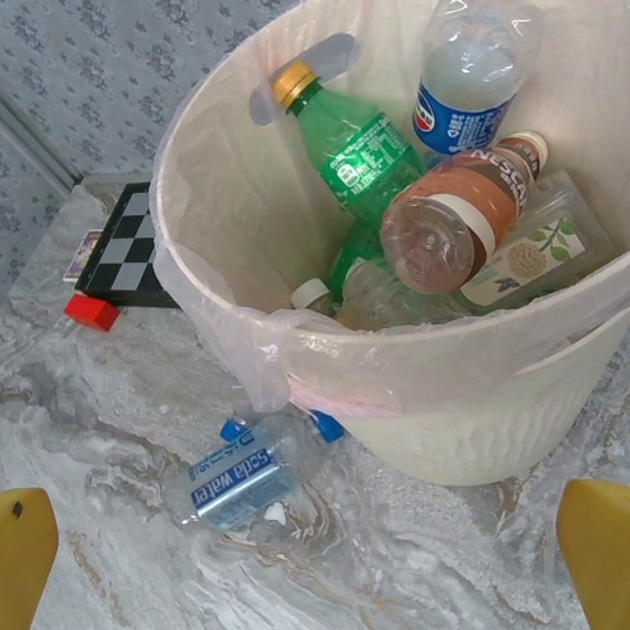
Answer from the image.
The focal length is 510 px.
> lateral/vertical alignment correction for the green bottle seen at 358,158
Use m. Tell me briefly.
About 0.036 m right and 0.024 m up.
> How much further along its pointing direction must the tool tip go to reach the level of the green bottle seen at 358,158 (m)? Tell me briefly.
0.265 m along the approach axis.
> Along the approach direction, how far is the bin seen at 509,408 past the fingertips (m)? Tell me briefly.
0.137 m forward.
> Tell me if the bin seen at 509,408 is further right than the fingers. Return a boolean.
True
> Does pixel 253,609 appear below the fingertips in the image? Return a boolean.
True.
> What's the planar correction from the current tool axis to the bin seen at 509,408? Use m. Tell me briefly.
Go 0.102 m right and 0.076 m down.
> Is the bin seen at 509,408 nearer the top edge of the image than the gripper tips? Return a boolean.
True.
